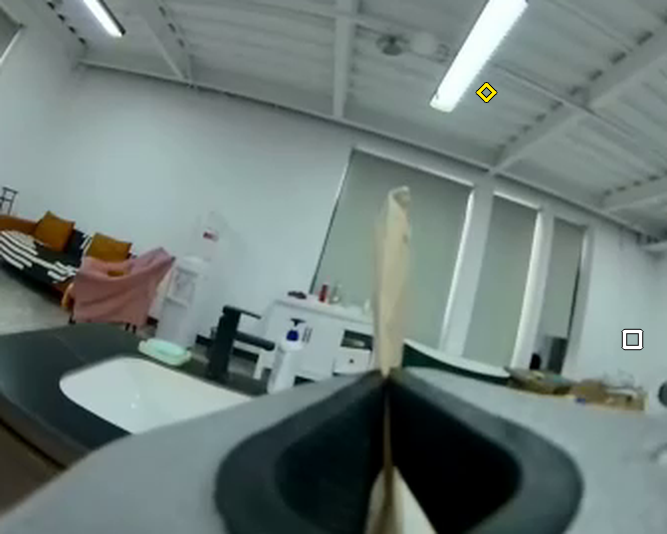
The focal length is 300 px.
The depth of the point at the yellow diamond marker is 6.6 feet.
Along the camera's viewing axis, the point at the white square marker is 10.0 feet out.
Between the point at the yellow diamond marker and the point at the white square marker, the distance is 13.2 feet.
